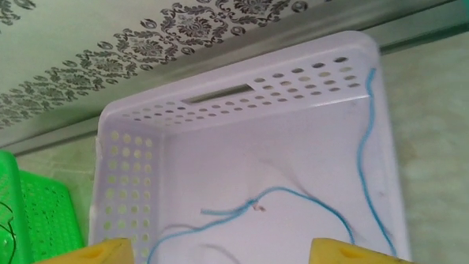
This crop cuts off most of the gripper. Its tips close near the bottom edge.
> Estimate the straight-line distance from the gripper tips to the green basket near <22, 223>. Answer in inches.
12.7 inches
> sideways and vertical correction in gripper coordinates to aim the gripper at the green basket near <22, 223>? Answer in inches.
left 8.3 inches / down 6.1 inches
